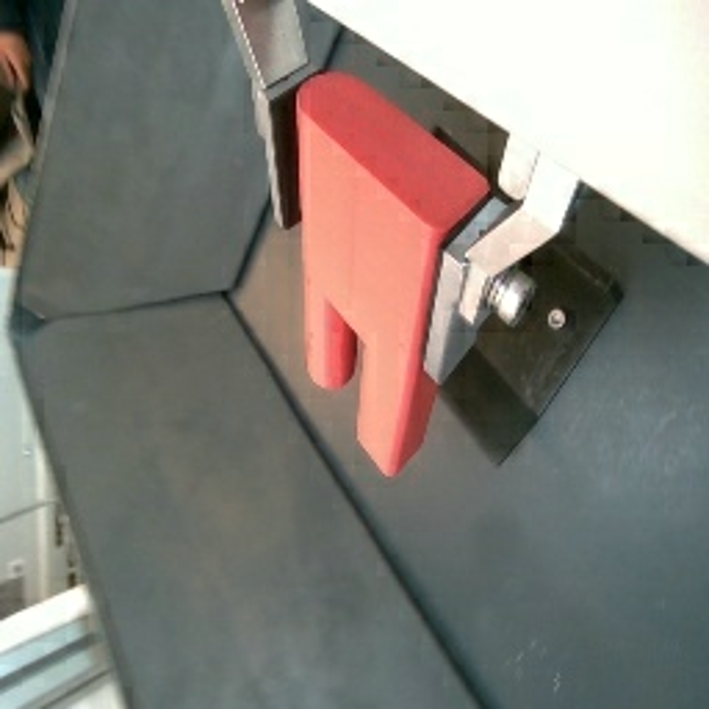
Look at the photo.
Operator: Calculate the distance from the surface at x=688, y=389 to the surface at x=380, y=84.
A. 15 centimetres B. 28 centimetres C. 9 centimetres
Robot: B
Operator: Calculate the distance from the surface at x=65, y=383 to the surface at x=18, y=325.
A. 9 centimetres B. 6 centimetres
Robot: A
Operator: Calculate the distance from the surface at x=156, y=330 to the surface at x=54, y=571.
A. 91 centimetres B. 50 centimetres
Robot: B
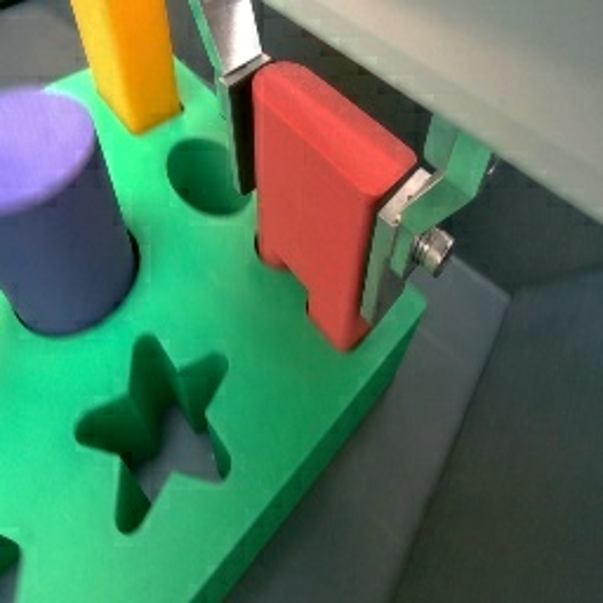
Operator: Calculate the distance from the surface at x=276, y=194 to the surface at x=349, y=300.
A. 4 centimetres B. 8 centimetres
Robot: A
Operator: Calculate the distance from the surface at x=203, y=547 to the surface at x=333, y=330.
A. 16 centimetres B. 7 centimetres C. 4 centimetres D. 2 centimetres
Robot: B
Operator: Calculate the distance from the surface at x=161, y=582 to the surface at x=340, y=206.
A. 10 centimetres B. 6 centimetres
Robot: A
